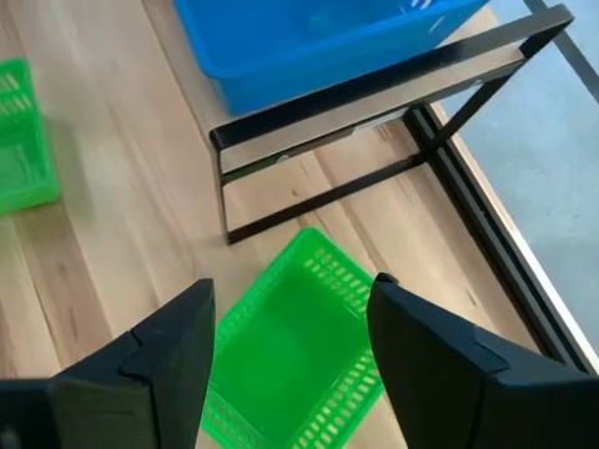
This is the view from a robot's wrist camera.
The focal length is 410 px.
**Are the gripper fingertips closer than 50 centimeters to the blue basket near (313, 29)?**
yep

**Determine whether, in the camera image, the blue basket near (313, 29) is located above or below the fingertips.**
above

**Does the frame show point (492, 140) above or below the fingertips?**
above

